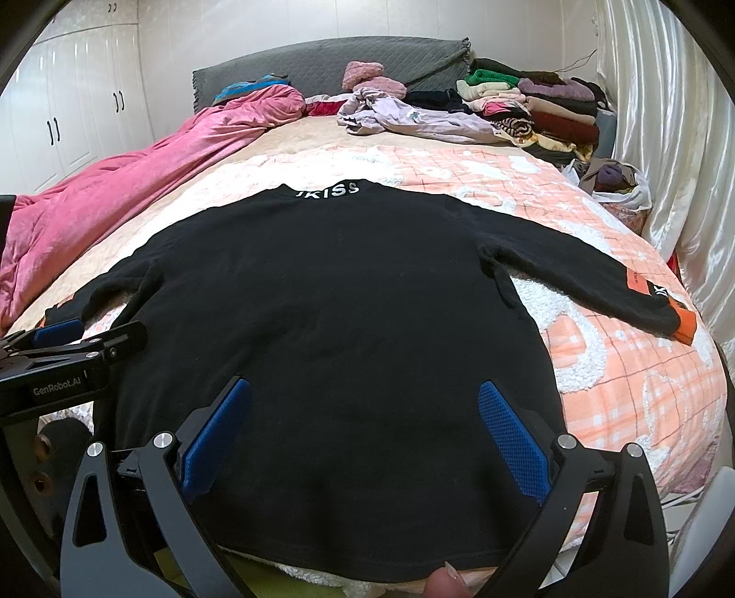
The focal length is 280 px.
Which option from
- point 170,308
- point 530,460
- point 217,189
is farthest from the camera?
point 217,189

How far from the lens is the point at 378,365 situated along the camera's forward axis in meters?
0.192

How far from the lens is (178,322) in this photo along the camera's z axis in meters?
0.219

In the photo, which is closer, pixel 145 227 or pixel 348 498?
pixel 348 498

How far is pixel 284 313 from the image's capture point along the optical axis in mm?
227

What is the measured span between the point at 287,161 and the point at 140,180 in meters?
0.439

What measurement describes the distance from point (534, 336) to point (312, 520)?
0.663ft

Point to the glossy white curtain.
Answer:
(665, 152)

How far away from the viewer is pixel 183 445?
0.062 metres

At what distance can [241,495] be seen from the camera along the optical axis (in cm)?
12.6

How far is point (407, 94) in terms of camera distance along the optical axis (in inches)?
57.88

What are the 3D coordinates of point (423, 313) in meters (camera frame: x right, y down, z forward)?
(0.047, 0.009, 0.222)

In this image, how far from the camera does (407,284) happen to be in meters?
0.247

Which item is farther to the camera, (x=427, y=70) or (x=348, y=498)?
(x=427, y=70)

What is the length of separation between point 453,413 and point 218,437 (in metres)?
0.138

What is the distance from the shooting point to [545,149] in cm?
122.8

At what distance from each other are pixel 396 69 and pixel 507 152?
1.409 meters

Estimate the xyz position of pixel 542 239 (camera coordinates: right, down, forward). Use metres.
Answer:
(0.219, -0.078, 0.292)
